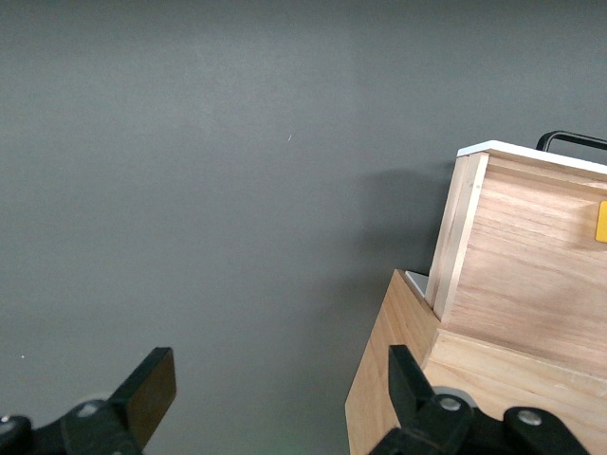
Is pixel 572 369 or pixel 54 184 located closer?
pixel 572 369

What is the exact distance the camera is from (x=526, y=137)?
52.3 cm

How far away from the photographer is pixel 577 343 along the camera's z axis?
0.455 m

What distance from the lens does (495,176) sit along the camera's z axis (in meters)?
0.434

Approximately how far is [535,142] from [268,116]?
385 mm

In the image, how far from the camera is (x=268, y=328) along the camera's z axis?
59.9 cm

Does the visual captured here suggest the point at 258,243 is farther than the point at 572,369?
Yes

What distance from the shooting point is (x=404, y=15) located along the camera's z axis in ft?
1.617

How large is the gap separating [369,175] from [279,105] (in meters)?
0.164

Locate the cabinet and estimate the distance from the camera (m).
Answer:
(377, 381), 0.500 m

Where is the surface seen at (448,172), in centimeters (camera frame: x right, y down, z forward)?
(20.7, -8.7, 53.7)

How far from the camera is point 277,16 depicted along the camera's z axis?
19.58 inches

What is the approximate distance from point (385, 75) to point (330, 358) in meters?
0.446

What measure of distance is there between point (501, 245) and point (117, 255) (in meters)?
0.554

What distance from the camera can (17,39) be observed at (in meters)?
0.512

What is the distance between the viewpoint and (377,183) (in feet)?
1.782

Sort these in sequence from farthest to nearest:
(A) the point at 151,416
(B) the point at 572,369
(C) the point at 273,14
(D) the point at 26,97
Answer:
1. (D) the point at 26,97
2. (C) the point at 273,14
3. (B) the point at 572,369
4. (A) the point at 151,416

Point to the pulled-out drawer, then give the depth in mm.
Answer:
[517, 379], 372 mm

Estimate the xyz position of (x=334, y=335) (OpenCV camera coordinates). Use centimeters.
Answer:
(4.5, 16.9, 59.9)
